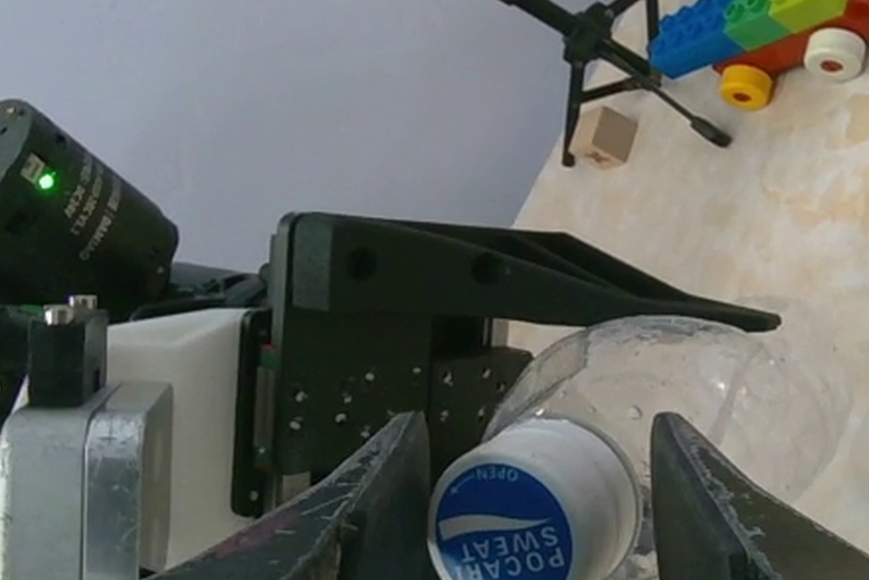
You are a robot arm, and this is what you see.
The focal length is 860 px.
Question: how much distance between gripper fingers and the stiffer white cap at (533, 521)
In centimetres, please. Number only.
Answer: 2.0

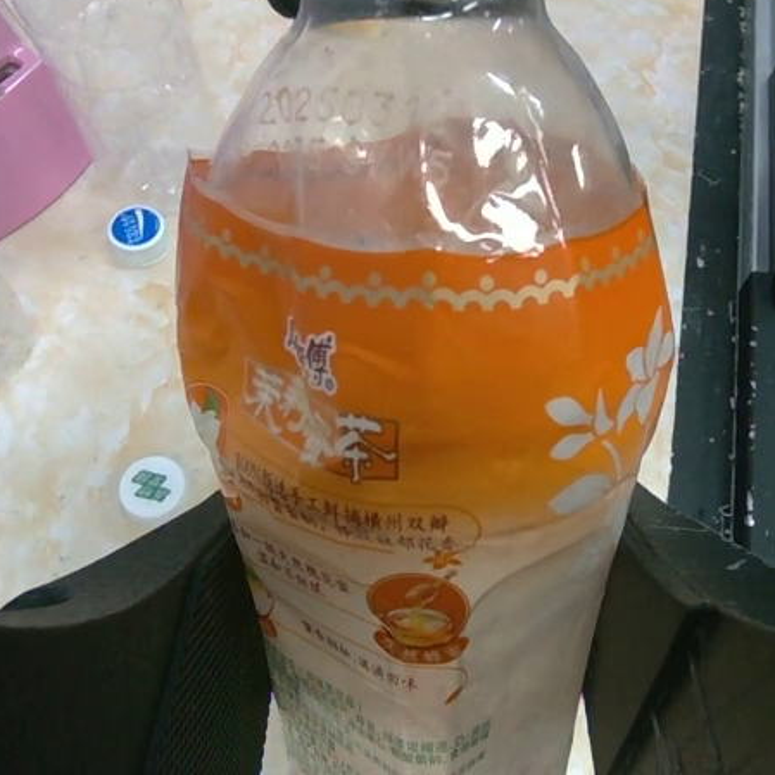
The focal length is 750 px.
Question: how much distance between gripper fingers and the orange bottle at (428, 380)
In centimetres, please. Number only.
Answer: 8.1

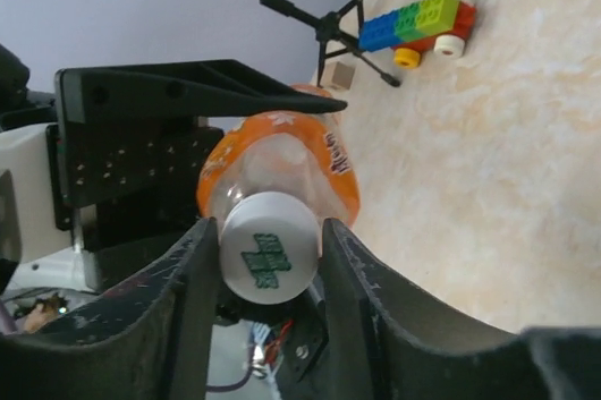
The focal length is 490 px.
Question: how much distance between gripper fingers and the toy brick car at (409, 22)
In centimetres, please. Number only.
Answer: 39.2

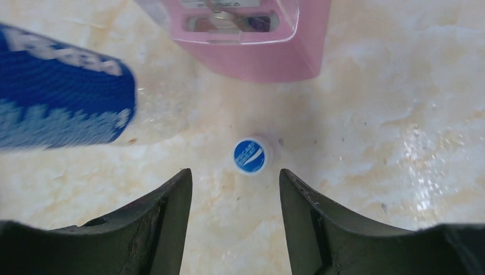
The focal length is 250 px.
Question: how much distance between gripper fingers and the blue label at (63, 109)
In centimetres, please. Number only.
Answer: 9.6

